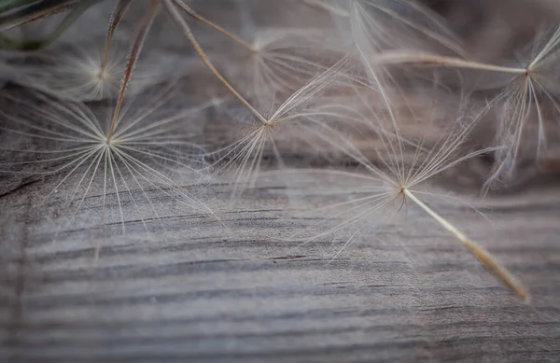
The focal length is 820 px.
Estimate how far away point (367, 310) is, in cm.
6.9
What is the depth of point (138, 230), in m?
0.071
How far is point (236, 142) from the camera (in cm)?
8.0
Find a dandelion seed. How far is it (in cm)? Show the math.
Position in the image: (399, 182)
Endpoints: (326, 139), (527, 294)
Size in pixels = sqrt((527 - 326)^2 + (294 - 139)^2) = 254 px
True size: about 2.5 cm
Depth = focal length * true size / size in pixels = 820 * 2.5 / 254 = 8.1 cm
